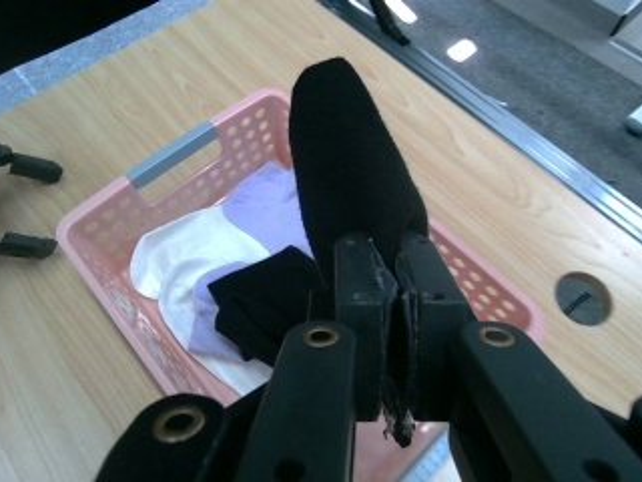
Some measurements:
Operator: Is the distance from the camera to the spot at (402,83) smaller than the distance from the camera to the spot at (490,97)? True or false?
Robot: True.
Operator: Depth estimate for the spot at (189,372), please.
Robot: 35.1 centimetres.
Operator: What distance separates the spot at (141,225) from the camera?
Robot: 37.9 centimetres.
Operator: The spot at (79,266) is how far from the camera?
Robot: 31.2 centimetres.
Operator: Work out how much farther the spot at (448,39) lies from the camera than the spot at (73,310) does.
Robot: 101.6 centimetres.
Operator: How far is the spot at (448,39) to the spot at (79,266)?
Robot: 141.2 centimetres.
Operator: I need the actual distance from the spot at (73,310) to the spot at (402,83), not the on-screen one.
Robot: 40.0 centimetres.
